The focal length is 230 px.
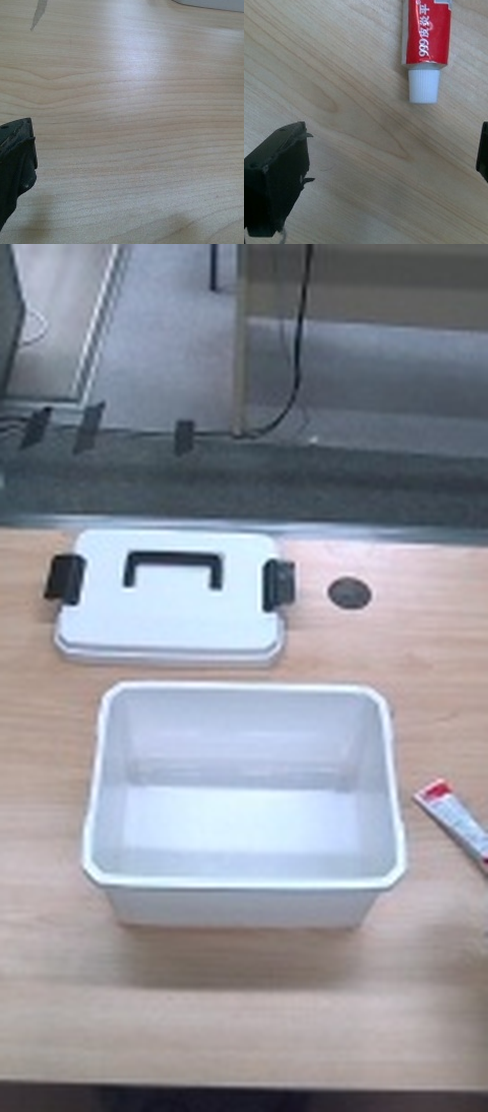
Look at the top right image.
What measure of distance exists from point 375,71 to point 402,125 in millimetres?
32

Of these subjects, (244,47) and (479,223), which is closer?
(244,47)

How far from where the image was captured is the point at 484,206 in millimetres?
135

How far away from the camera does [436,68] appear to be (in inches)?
4.00

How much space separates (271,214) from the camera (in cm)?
6.5

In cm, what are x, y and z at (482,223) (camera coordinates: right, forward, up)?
(7.2, 13.7, -6.3)

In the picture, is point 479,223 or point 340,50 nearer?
point 340,50

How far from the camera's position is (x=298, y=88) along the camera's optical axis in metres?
0.119

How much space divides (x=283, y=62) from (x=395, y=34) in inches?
2.29

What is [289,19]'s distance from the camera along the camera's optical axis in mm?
112

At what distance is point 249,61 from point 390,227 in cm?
12.0

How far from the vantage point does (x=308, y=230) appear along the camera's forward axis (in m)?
0.134

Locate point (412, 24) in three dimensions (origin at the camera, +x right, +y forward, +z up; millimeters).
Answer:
(21, 98, 43)

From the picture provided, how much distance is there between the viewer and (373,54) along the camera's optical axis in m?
0.116

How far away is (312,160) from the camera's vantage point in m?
0.126

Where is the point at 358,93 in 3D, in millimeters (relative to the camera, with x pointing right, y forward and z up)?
(-4, 120, 15)

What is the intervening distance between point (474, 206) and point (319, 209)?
93 millimetres

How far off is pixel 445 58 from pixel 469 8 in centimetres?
3.6

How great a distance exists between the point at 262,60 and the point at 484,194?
0.145 metres

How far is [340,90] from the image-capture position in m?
0.119
